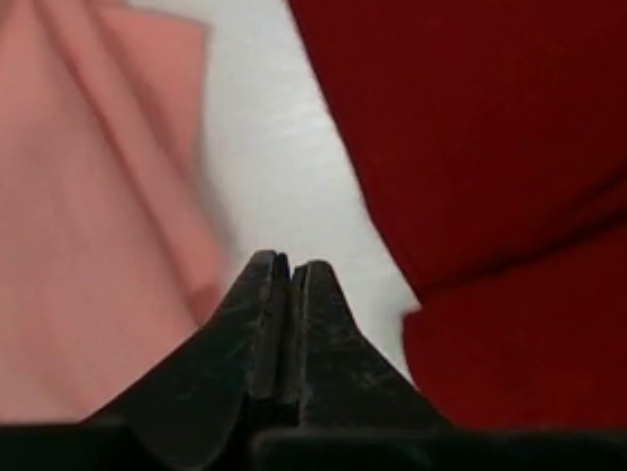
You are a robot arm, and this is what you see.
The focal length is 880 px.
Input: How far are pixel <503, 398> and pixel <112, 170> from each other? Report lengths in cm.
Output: 14.5 cm
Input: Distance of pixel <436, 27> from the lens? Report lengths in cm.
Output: 26.8 cm
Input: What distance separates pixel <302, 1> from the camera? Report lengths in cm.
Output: 27.9 cm
